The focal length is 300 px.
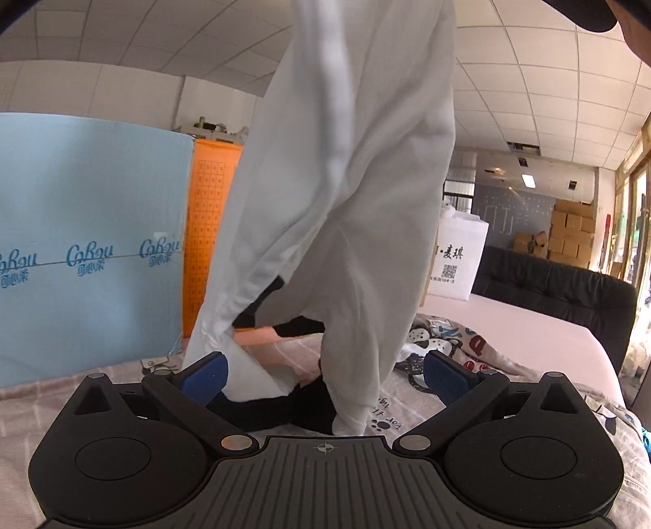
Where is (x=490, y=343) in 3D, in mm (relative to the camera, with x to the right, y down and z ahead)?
(330, 128, 543)

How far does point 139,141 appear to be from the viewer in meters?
0.25

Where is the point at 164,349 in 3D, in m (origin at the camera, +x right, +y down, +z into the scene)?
(-0.207, 0.088, 0.340)

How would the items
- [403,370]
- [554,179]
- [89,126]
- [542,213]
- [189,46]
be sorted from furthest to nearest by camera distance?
[542,213] > [554,179] > [189,46] > [403,370] > [89,126]

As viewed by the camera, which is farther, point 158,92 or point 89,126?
point 158,92

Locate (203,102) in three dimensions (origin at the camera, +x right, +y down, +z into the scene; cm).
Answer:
(-169.3, -242.7, 339.3)

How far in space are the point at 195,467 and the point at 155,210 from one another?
1.043 ft

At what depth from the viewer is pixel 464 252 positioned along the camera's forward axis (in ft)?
2.79

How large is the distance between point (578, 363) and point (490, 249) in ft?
4.78

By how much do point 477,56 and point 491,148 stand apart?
2908 mm

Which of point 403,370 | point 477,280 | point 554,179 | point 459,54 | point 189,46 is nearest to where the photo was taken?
point 403,370

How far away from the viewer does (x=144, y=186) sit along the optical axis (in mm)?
274

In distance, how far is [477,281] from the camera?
70.89 inches

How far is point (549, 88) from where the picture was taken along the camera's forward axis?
1.97 m

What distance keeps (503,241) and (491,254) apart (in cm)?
491.8

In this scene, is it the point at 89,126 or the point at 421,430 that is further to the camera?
the point at 89,126

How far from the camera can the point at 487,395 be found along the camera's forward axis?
79 mm

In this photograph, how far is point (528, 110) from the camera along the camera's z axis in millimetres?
2639

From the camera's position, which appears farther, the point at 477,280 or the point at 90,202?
the point at 477,280

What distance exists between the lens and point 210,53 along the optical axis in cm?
253.9

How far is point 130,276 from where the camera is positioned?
28.4 cm

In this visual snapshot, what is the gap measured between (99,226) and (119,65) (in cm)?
415.4

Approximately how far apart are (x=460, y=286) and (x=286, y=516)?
37.66 inches
